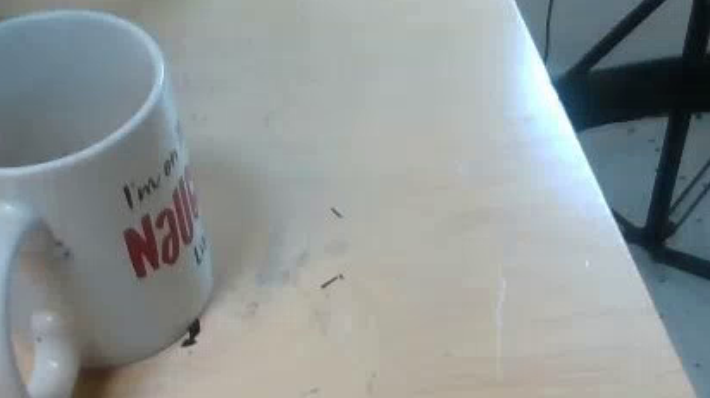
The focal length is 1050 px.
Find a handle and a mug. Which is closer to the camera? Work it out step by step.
Handle: pixel (11, 228), depth ≈ 30.9 cm
Mug: pixel (45, 126), depth ≈ 38.0 cm
Depths: 30.9 < 38.0
Closer to the camera: handle
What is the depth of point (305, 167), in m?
0.436
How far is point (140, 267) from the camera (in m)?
0.347
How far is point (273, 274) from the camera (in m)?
0.399
